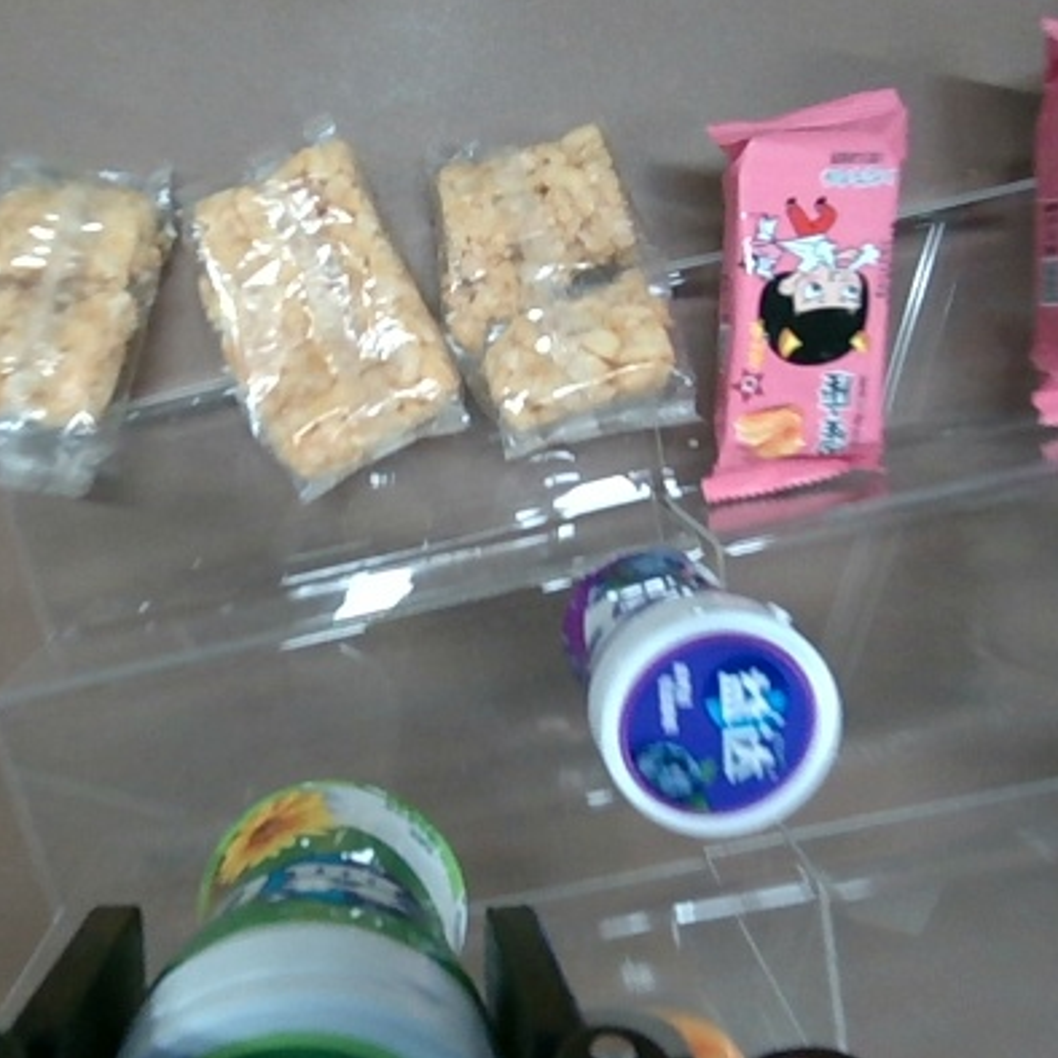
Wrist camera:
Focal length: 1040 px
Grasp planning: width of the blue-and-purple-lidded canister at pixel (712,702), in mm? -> 51 millimetres
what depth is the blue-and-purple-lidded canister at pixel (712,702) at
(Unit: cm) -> 23.3 centimetres
